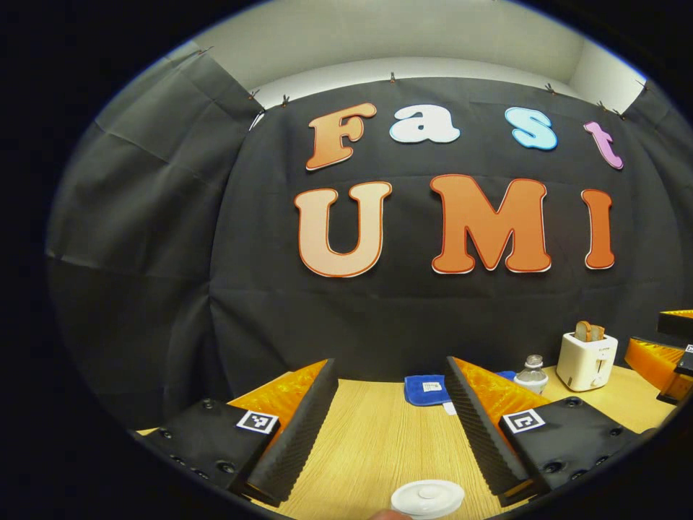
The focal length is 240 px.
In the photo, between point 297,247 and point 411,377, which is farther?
point 297,247

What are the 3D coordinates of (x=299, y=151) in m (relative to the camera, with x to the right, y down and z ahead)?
(-0.197, -0.471, 0.794)

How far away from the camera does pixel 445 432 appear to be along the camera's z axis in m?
0.323

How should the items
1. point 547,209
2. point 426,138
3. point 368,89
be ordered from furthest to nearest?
1. point 368,89
2. point 426,138
3. point 547,209

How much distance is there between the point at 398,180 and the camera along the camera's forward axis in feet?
2.164

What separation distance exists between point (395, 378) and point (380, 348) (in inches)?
5.24

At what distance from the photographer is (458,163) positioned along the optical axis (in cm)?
60.4

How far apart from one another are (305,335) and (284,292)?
0.564 ft

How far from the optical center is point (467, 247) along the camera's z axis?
0.579m

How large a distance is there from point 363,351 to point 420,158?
714mm

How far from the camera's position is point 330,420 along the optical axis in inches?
16.63

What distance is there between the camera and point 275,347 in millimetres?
724

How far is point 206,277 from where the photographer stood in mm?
709

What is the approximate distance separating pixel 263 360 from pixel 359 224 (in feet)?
2.075

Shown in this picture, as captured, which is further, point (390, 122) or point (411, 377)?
point (390, 122)

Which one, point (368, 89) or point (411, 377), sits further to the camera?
point (368, 89)

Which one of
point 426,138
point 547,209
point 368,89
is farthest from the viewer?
point 368,89

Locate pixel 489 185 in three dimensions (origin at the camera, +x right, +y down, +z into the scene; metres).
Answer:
(0.417, -0.261, 0.560)

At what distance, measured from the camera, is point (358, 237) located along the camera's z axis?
688 mm

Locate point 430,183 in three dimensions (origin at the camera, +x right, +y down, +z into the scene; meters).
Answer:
(0.245, -0.268, 0.629)

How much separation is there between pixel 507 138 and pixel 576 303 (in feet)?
2.176

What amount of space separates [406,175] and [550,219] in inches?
18.53

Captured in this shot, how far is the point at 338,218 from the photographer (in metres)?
0.711
